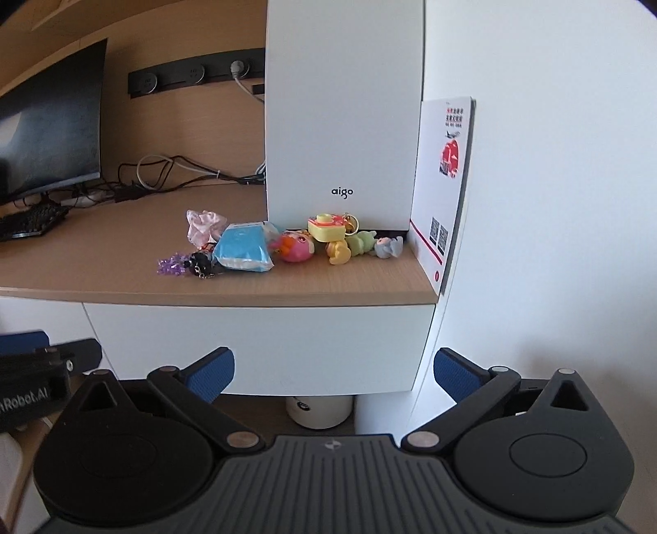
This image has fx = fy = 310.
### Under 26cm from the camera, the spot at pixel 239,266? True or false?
false

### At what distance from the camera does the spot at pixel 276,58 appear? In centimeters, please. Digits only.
31.6

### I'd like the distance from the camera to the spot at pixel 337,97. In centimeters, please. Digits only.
35.0

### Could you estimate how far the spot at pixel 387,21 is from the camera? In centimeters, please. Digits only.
29.6

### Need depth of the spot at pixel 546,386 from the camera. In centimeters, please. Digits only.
7.0

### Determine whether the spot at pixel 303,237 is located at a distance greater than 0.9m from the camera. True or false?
false

